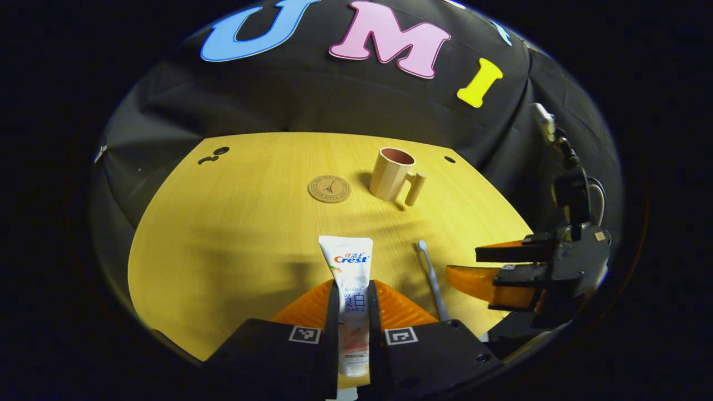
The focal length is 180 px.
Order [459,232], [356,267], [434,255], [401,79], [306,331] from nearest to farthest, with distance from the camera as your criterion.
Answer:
[306,331], [356,267], [434,255], [459,232], [401,79]

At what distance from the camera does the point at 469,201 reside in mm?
470

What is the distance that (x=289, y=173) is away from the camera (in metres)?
0.408

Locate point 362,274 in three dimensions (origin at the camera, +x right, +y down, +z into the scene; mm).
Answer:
(5, 61, 131)

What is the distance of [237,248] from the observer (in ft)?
0.774

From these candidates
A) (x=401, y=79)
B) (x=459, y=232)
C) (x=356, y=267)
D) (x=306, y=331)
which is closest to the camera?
(x=306, y=331)

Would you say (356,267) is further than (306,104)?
No

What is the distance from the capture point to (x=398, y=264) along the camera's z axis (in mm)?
277

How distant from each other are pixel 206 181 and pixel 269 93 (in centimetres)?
33.5

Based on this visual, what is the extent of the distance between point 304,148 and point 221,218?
13.22 inches

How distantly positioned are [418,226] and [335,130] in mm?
464

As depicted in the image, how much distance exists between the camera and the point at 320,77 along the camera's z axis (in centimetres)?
37.7

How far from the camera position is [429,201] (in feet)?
1.377

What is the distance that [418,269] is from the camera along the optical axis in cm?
27.4

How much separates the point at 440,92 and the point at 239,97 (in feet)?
2.195

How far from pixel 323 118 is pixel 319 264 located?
514 millimetres

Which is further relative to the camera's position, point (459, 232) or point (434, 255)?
point (459, 232)

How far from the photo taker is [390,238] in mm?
319

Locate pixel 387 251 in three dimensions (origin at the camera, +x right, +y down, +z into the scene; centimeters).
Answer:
(5.3, 8.9, 29.4)

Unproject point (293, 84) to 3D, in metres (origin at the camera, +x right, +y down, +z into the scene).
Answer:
(-0.182, -0.396, 0.376)

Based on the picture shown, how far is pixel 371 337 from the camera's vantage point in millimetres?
67

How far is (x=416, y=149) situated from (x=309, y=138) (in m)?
0.397
